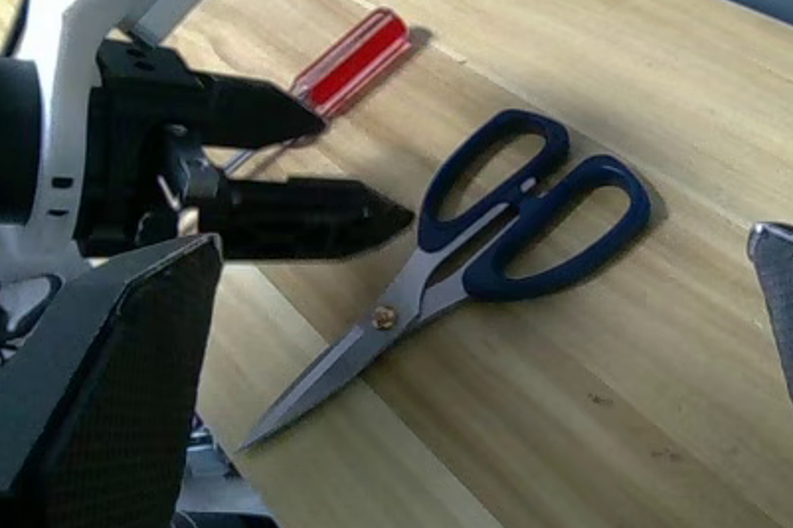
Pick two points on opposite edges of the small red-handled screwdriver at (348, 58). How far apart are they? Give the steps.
Real size ≈ 2.6 cm
Opposite edges: (336, 44), (371, 85)
Apparent size = √((371 - 336)² + (85 - 44)²) = 54 px
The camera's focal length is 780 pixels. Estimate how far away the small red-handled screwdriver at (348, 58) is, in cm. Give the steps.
Depth = focal length × real size / apparent size = 780 × 2.6 / 54 = 37.6 cm
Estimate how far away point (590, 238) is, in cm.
30.1
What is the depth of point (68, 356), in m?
0.068
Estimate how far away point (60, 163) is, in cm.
21.9
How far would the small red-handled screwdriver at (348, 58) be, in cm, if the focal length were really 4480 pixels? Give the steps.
Depth = focal length × real size / apparent size = 4480 × 2.6 / 54 = 215.7 cm
